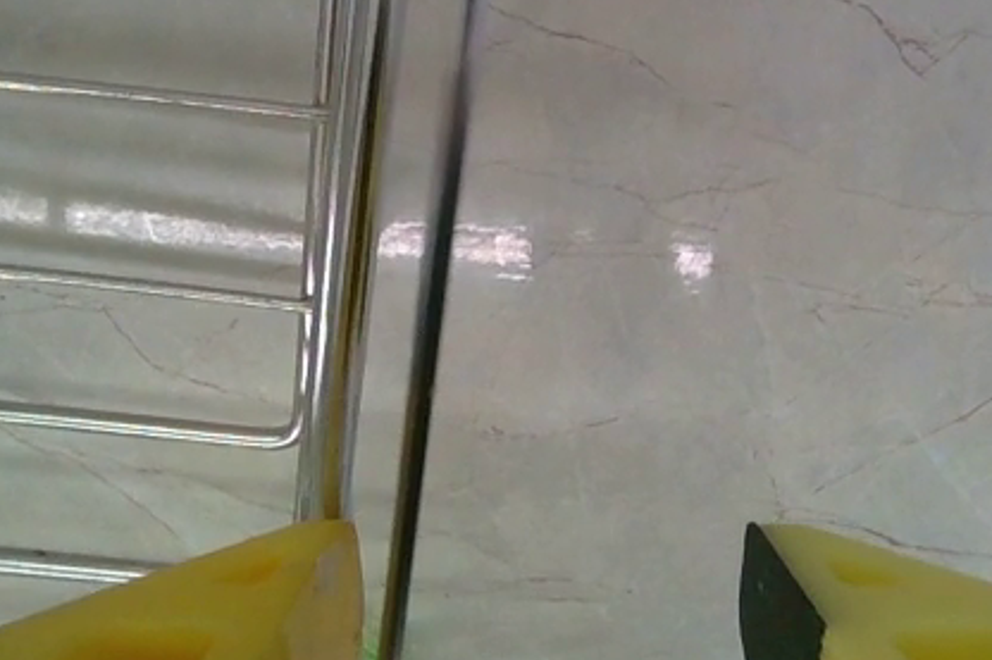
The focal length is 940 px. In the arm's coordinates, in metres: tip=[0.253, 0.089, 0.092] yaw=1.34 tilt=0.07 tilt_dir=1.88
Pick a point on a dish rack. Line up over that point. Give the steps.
Dish rack: pixel (327, 287)
Spot straight below the gripper: (521, 225)
Error right in the image ≈ -0.035 m
Error up in the image ≈ -0.011 m
Image right, in the arm's axes = (cos(yaw), sin(yaw)) = (cos(1.34), sin(1.34)) = (0.229, 0.973)
Image up, in the arm's axes = (-sin(yaw), cos(yaw)) = (-0.973, 0.229)
Move = error right × image right + error up × image up = -0.035 × (0.229, 0.973) + (-0.011) × (-0.973, 0.229) = (0.003, -0.037) m
New position = tip + move = (0.253, 0.089) + (0.003, -0.037) = (0.256, 0.052) m
Length of the move = √(0.003² + (-0.037)²) = 0.037 m
Already lined up (within 0.02 m)? 0.037 ≥ 0.02, so no
